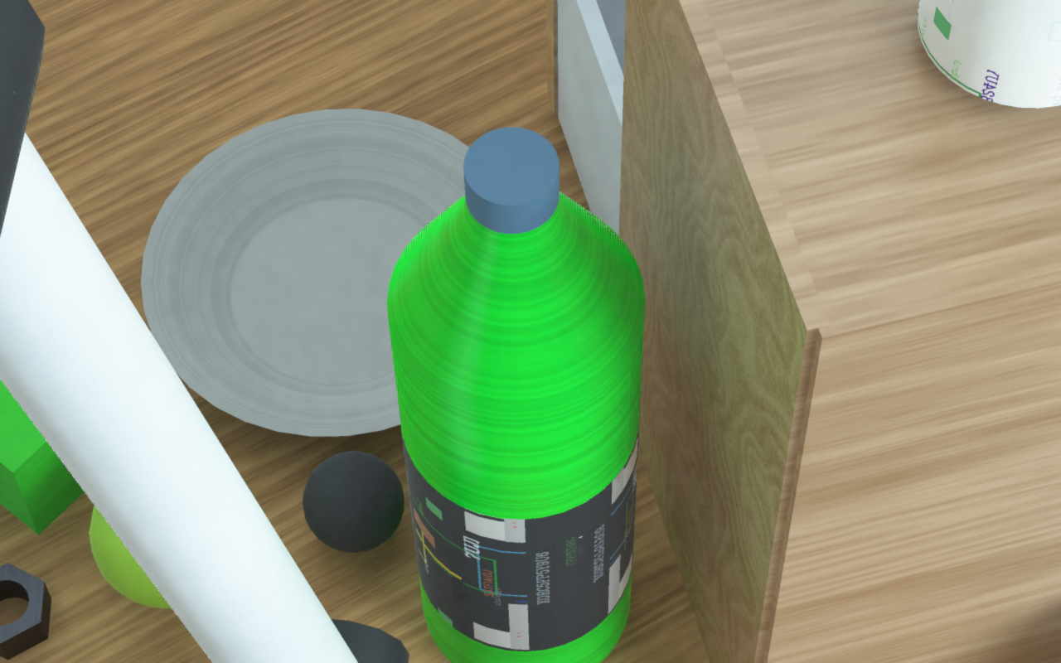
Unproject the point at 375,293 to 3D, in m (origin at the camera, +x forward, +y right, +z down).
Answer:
(1.099, -0.070, -0.017)

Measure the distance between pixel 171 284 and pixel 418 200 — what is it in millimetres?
120

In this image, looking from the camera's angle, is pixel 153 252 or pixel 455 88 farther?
pixel 455 88

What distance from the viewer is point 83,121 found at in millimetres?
1157

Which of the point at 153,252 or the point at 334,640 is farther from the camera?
the point at 153,252

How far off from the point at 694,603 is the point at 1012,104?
0.336m

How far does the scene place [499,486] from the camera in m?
0.849

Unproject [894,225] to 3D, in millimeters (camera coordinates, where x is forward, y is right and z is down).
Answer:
(727, 109, -32)

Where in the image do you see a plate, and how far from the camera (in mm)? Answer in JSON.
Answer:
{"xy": [296, 265], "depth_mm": 1108}

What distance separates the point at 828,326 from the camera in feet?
2.324

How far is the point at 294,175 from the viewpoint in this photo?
1.126 m

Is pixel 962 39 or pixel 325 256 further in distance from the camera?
pixel 325 256

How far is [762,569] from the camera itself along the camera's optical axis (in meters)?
0.855

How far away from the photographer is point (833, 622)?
0.889 metres

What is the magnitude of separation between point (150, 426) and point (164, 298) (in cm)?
40.9

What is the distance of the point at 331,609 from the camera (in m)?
1.022

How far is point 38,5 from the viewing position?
1.195m

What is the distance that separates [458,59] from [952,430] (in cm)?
45.8
